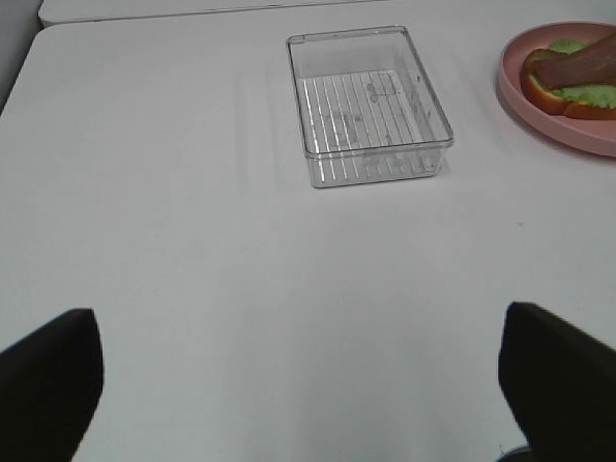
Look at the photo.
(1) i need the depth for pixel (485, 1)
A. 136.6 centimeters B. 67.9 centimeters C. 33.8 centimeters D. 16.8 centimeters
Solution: B
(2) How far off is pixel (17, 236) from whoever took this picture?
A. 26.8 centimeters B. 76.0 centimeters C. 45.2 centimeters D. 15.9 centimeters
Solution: C
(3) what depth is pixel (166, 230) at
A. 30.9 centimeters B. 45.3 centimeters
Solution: B
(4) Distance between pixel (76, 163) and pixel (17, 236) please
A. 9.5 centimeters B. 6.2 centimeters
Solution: A
